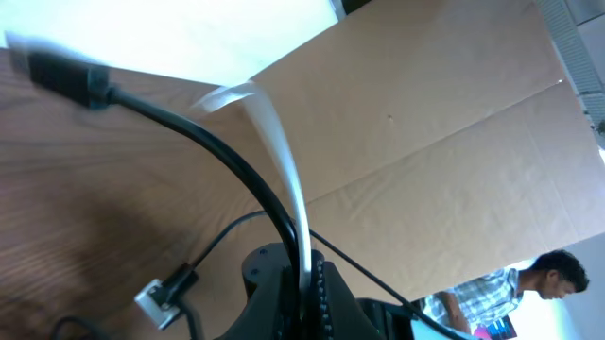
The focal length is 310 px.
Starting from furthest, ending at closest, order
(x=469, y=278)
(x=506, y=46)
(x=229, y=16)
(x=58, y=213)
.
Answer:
(x=469, y=278)
(x=506, y=46)
(x=229, y=16)
(x=58, y=213)

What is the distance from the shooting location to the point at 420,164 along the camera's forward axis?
2.786 ft

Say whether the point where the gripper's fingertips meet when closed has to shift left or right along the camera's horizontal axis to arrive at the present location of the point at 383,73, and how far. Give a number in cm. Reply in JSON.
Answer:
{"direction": "right", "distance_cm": 21.1}

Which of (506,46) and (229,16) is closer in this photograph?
(229,16)

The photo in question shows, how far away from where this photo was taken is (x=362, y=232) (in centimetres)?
92.0

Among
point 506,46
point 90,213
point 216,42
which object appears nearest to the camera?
point 90,213

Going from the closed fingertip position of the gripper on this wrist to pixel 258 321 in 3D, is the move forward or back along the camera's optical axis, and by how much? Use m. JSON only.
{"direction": "back", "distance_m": 0.035}

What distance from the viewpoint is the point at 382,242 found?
91.2 cm

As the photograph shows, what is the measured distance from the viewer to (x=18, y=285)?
273 millimetres

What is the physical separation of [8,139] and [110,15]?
19.1 centimetres

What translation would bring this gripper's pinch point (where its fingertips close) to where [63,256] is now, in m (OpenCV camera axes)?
(-0.249, 0.056, 0.220)

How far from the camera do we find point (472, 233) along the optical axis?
85.3cm

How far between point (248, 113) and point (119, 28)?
52.7cm

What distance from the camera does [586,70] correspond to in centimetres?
269.2

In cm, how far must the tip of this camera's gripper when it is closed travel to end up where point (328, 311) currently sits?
2.9

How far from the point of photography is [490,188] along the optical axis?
82.0 centimetres

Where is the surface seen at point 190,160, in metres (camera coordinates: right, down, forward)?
(-0.217, -0.020, 0.581)

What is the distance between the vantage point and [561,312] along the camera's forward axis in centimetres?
317.5

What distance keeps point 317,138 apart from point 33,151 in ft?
2.153

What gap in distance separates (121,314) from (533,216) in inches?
36.99

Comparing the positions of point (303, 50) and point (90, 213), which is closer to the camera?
point (90, 213)

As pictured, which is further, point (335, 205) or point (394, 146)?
point (335, 205)

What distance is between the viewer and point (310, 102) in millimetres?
880

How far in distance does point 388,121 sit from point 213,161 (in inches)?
18.88

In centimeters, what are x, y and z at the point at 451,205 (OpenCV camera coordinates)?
(40.7, 9.8, 85.1)

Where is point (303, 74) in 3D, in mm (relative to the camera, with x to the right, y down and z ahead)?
(-3, -273, 871)

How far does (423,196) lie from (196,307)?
2.165 ft
